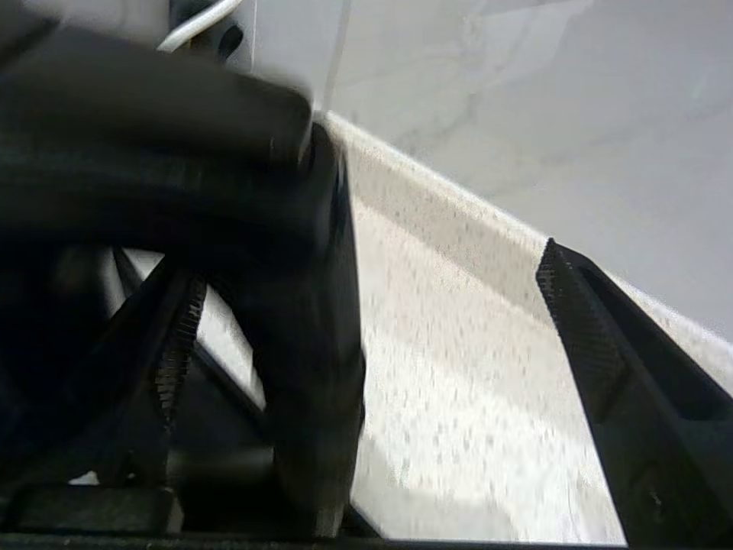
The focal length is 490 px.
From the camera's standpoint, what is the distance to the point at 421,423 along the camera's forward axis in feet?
0.822

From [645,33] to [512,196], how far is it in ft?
0.387

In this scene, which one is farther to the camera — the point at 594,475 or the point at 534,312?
the point at 534,312

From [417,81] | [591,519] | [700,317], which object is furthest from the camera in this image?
[417,81]

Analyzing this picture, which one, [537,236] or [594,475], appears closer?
[594,475]

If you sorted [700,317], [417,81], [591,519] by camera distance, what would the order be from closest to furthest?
[591,519] → [700,317] → [417,81]

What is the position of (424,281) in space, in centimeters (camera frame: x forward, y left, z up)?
(33.3, -3.8, -0.4)

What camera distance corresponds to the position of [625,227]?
0.295 m

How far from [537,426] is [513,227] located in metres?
0.126

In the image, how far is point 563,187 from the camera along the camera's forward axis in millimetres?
310

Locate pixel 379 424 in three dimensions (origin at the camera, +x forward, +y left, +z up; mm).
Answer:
(246, -6, -74)

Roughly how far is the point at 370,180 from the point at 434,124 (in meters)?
0.064

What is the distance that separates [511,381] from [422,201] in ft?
0.471

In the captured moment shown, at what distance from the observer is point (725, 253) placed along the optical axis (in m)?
0.266

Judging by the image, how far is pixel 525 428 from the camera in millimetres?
262

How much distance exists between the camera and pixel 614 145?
279 mm

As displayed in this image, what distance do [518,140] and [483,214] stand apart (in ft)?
0.166

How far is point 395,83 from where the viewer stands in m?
0.357

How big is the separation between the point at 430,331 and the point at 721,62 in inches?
7.52

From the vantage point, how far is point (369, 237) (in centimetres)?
36.1

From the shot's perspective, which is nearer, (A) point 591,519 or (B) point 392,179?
(A) point 591,519

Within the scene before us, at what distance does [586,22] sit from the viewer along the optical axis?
0.260 meters

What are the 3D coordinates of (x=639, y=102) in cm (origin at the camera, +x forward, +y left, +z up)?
(26.1, -14.0, 8.9)
